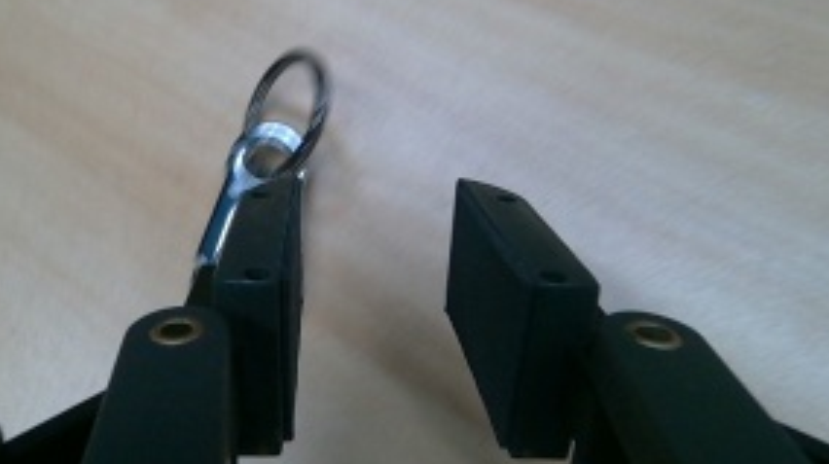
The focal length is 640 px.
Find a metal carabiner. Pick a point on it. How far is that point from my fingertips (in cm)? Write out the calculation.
Where the fingertips would meet: at (376, 246), depth ≈ 11.2 cm
Metal carabiner: at (270, 156), depth ≈ 14.9 cm
Forward = object depth - fingertip depth = 14.9 - 11.2 = 3.7 cm
Right of the fingertips ≈ -2.2 cm
Down from the fingertips ≈ -1.9 cm
Straight-line distance = √(forward² + right² + down²) = √(3.7² + (-2.2)² + (-1.9)²) = 4.7 cm
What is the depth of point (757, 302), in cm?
11.8
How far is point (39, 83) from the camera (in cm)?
17.3
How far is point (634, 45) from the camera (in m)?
0.143
